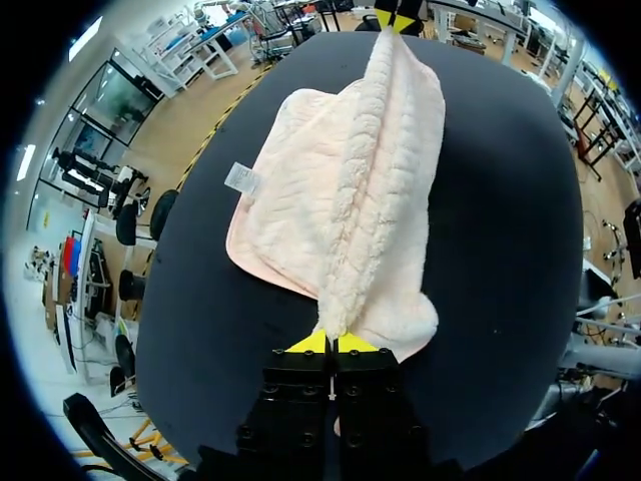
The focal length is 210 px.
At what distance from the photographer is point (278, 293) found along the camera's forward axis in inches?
9.01

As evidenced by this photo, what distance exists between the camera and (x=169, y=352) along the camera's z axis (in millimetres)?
251

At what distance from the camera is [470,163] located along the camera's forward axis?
0.684 feet

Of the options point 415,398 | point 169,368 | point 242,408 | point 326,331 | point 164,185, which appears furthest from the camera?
point 164,185

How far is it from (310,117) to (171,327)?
0.396 metres

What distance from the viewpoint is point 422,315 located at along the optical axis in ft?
0.423

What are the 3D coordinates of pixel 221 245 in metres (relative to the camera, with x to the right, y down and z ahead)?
(-0.146, -0.005, 0.263)

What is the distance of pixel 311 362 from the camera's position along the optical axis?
3.00 inches

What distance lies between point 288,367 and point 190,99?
3.476m

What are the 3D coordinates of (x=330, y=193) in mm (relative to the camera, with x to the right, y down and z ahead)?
(1, -63, 238)

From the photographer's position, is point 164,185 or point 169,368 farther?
point 164,185

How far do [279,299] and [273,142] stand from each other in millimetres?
219

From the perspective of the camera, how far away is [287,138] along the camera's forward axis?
10.73 inches

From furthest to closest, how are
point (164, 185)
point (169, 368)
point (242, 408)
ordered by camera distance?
1. point (164, 185)
2. point (169, 368)
3. point (242, 408)

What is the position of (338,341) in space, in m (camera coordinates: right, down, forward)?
(0.004, 0.046, 0.099)

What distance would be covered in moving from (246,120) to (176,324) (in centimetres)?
37.0

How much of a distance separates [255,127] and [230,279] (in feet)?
0.821

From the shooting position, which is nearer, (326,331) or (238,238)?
(326,331)

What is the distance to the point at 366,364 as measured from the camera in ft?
0.244

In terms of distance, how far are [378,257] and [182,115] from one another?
3.153 m

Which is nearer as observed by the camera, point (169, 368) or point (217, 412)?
point (217, 412)

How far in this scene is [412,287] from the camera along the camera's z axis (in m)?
0.133

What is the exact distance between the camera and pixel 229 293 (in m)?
0.244
